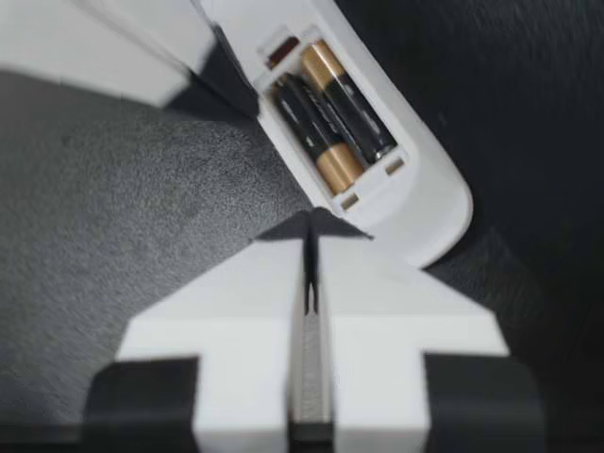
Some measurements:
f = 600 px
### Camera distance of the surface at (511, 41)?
207 mm

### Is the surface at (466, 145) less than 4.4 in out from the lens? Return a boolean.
False

